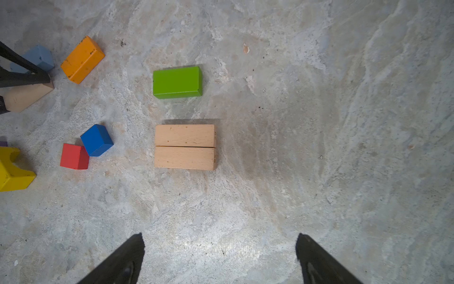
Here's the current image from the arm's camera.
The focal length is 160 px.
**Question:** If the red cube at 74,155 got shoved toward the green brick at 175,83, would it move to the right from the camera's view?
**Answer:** yes

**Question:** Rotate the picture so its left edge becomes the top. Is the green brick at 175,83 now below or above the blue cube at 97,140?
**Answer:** below

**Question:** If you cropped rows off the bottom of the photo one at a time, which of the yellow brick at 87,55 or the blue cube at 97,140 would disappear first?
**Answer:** the blue cube

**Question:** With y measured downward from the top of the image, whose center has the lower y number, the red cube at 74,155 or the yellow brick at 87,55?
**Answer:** the yellow brick

